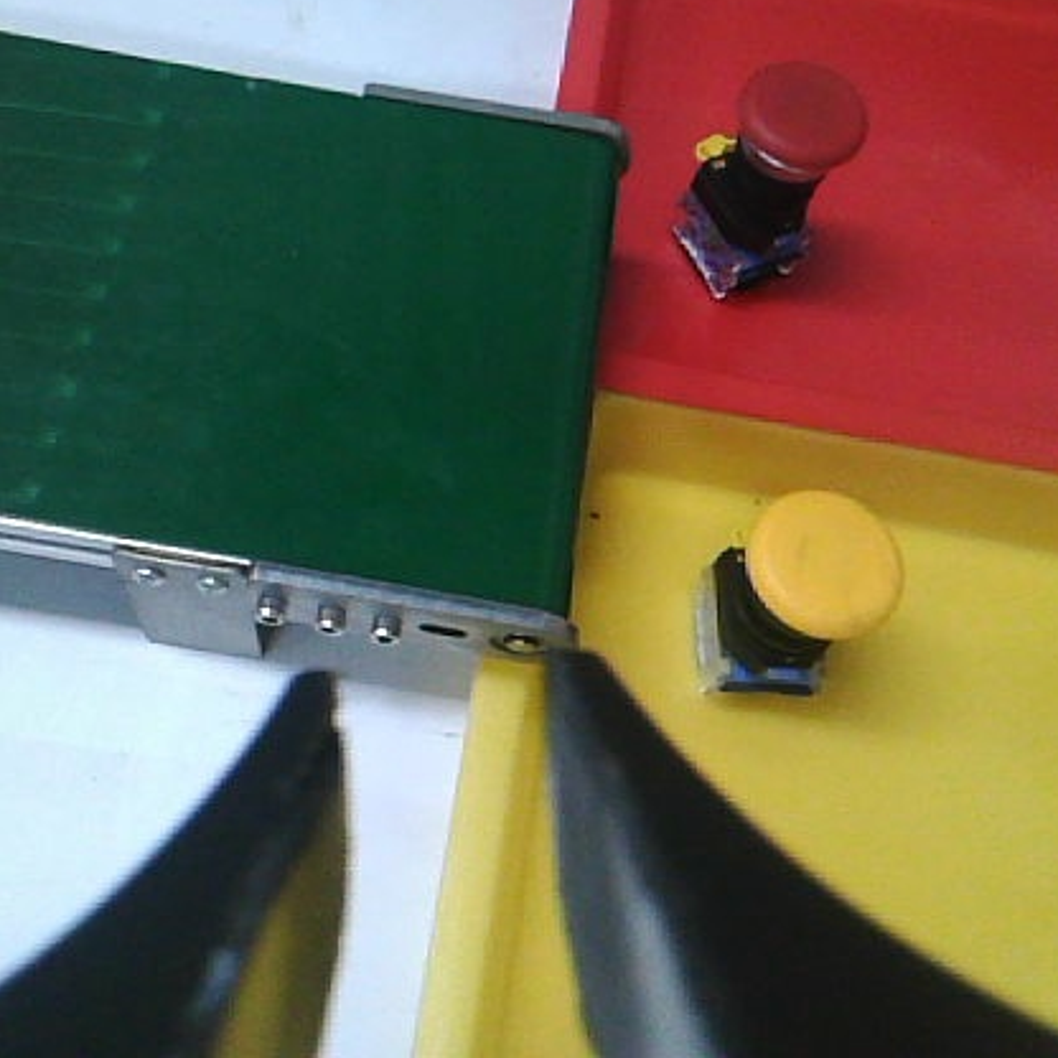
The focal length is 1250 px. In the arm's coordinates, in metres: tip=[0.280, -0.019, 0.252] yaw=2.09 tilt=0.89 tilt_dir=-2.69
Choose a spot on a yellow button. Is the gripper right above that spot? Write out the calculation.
Yellow button: pixel (825, 560)
Where the gripper would land: (385, 1017)
Offset right in the image ≈ 0.104 m
Offset up in the image ≈ 0.094 m
Image right, in the arm's axes = (cos(yaw), sin(yaw)) = (cos(2.09), sin(2.09)) = (-0.496, 0.868)
Image up, in the arm's axes = (-sin(yaw), cos(yaw)) = (-0.868, -0.496)
Move = offset right × image right + offset up × image up = 0.104 × (-0.496, 0.868) + 0.094 × (-0.868, -0.496) = (-0.133, 0.044) m
Target = tip + move = (0.280, -0.019) + (-0.133, 0.044) = (0.147, 0.025) m
Length of the move = √((-0.133)² + 0.044²) = 0.140 m
Lined up (within 0.02 m)? 0.140 ≥ 0.02, so no
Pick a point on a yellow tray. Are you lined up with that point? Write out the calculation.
Yellow tray: pixel (1016, 771)
Where the gripper would land: (385, 1017)
Offset right in the image ≈ 0.177 m
Offset up in the image ≈ 0.062 m
Image right, in the arm's axes = (cos(yaw), sin(yaw)) = (cos(2.09), sin(2.09)) = (-0.496, 0.868)
Image up, in the arm's axes = (-sin(yaw), cos(yaw)) = (-0.868, -0.496)
Move = offset right × image right + offset up × image up = 0.177 × (-0.496, 0.868) + 0.062 × (-0.868, -0.496) = (-0.142, 0.123) m
Target = tip + move = (0.280, -0.019) + (-0.142, 0.123) = (0.138, 0.104) m
Length of the move = √((-0.142)² + 0.123²) = 0.188 m
Lined up (within 0.02 m)? 0.188 ≥ 0.02, so no
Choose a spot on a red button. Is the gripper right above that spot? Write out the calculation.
Red button: pixel (802, 110)
Where the gripper would land: (385, 1017)
Offset right in the image ≈ 0.116 m
Offset up in the image ≈ 0.230 m
Image right, in the arm's axes = (cos(yaw), sin(yaw)) = (cos(2.09), sin(2.09)) = (-0.496, 0.868)
Image up, in the arm's axes = (-sin(yaw), cos(yaw)) = (-0.868, -0.496)
Move = offset right × image right + offset up × image up = 0.116 × (-0.496, 0.868) + 0.230 × (-0.868, -0.496) = (-0.257, -0.013) m
Target = tip + move = (0.280, -0.019) + (-0.257, -0.013) = (0.023, -0.032) m
Length of the move = √((-0.257)² + (-0.013)²) = 0.257 m
Lined up (within 0.02 m)? 0.257 ≥ 0.02, so no
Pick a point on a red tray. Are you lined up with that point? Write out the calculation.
Red tray: pixel (1021, 288)
Where the gripper would land: (385, 1017)
Offset right in the image ≈ 0.216 m
Offset up in the image ≈ 0.224 m
Image right, in the arm's axes = (cos(yaw), sin(yaw)) = (cos(2.09), sin(2.09)) = (-0.496, 0.868)
Image up, in the arm's axes = (-sin(yaw), cos(yaw)) = (-0.868, -0.496)
Move = offset right × image right + offset up × image up = 0.216 × (-0.496, 0.868) + 0.224 × (-0.868, -0.496) = (-0.302, 0.076) m
Target = tip + move = (0.280, -0.019) + (-0.302, 0.076) = (-0.022, 0.057) m
Length of the move = √((-0.302)² + 0.076²) = 0.311 m
Lined up (within 0.02 m)? 0.311 ≥ 0.02, so no
